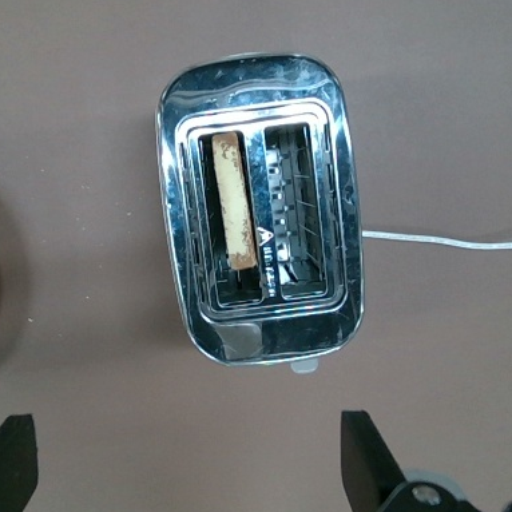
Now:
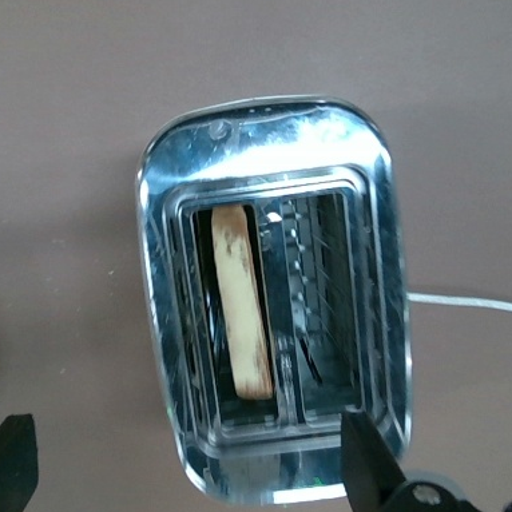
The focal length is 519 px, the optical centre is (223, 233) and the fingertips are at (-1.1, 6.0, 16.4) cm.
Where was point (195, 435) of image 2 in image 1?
[198, 308]
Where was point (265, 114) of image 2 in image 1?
[251, 63]
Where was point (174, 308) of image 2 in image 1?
[184, 209]
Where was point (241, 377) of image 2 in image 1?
[233, 249]
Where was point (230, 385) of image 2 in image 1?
[226, 269]
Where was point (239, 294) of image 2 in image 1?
[232, 184]
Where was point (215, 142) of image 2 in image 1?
[215, 84]
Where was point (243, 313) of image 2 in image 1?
[234, 199]
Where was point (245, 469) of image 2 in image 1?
[236, 336]
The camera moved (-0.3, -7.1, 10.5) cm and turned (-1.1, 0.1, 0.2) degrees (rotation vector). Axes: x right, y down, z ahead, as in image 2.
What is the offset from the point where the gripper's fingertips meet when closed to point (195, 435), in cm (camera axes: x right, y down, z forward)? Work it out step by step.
In image 1: (198, 308)
Lens distortion: small
Corrected for the turn = (198, 308) rotated by (1.1, -0.1, -0.2) degrees = (197, 298)
Parallax in y = 298 - 435 = -137 px
Pixels from centre = 298 - 233 = 65 px
Depth = (focal length × move down - pixels from centre × move ahead) / parallax = (519 × (-7.1) - 65 × 10.5) / (-137) = (-3684.9 - 682.5) / (-137) = -4367.4 / (-137) = 31.9 cm
Right of the camera = (x - centre x) × depth / focal length = (195 - 223) × 31.9 / 519 = -1.7 cm
Down from the camera = (y - centre y) × depth / focal length = (435 - 233) × 31.9 / 519 = 12.4 cm
From the fingertips = (right, down, depth) - fingertips = (-1.7, 12.4, 31.9) - (-1.1, 6.0, 16.4) = (-0.6, 6.4, 15.5) cm
Would the fingertips close on that exact spot? no
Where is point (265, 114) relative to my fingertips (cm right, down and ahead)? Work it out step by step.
In image 1: (251, 63)
Lens distortion: small
Corrected for the turn = (251, 63) rotated by (1.1, -0.1, -0.2) degrees = (250, 52)
Parallax in y = 52 - 114 = -62 px
Pixels from centre = 52 - 233 = -181 px
Depth = (focal length × move down - pixels from centre × move ahead) / parallax = (519 × (-7.1) - (-181) × 10.5) / (-62) = (-3684.9 - (-1900.5)) / (-62) = -1784.4 / (-62) = 28.8 cm
Right of the camera = (x - centre x) × depth / focal length = (265 - 223) × 28.8 / 519 = 2.3 cm
Down from the camera = (y - centre y) × depth / focal length = (114 - 233) × 28.8 / 519 = -6.6 cm
From the fingertips = (right, down, depth) - fingertips = (2.3, -6.6, 28.8) - (-1.1, 6.0, 16.4) = (3.4, -12.6, 12.4) cm
Would the fingertips close on that exact spot? no
